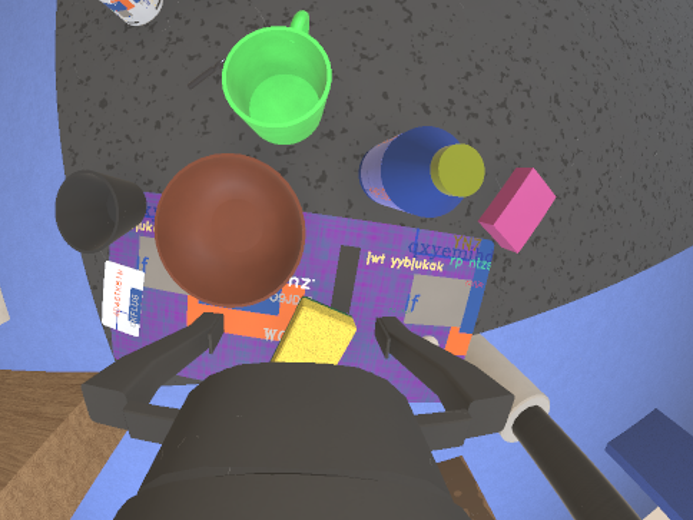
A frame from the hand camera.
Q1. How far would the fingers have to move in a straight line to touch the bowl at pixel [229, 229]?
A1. about 20.1 cm

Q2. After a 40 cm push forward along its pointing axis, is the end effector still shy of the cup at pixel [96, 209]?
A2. no

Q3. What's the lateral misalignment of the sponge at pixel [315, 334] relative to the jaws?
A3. 1.5 cm right

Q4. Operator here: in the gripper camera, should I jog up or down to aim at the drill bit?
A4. up

